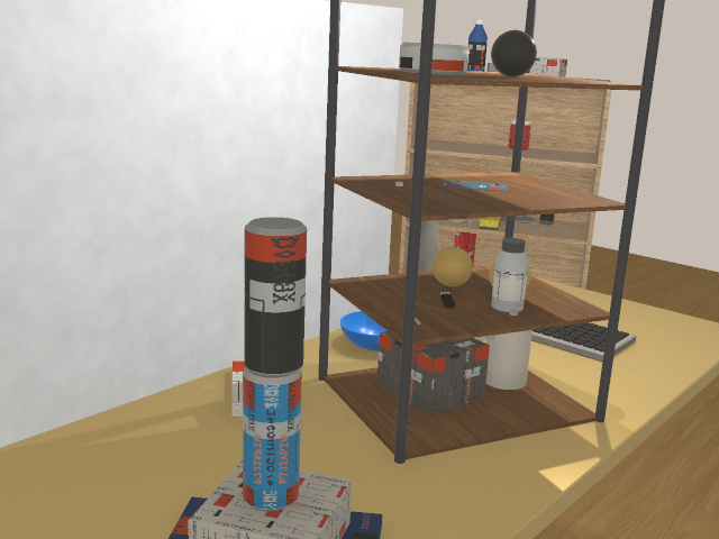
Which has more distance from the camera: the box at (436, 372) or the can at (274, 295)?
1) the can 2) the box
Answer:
2
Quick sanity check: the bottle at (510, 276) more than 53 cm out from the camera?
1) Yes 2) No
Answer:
1
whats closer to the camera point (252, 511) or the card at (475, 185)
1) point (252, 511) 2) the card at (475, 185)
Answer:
1
